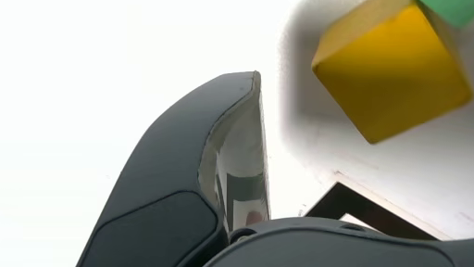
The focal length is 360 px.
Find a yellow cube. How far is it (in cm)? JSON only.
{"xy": [392, 71], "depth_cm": 12.1}
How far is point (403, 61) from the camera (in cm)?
11.8
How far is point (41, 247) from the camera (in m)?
0.368
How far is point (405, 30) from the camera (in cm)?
11.3
